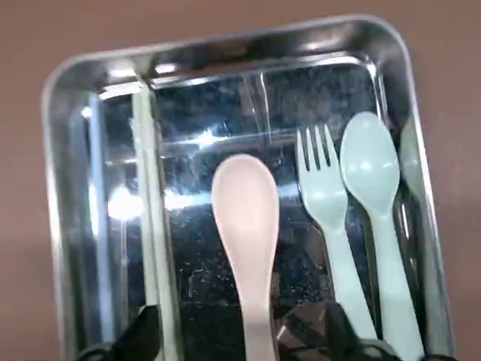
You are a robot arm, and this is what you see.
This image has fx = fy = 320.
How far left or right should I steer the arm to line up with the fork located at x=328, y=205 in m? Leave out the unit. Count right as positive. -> +0.045
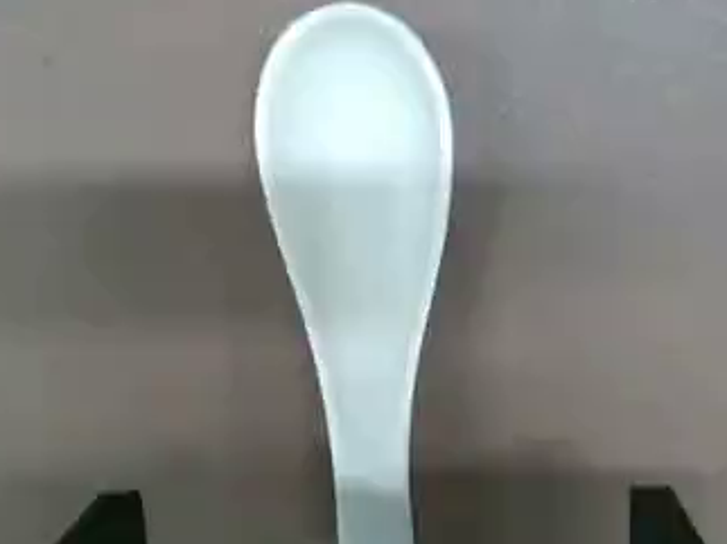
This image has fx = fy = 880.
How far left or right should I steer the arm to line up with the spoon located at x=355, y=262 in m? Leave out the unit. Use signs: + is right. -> -0.008
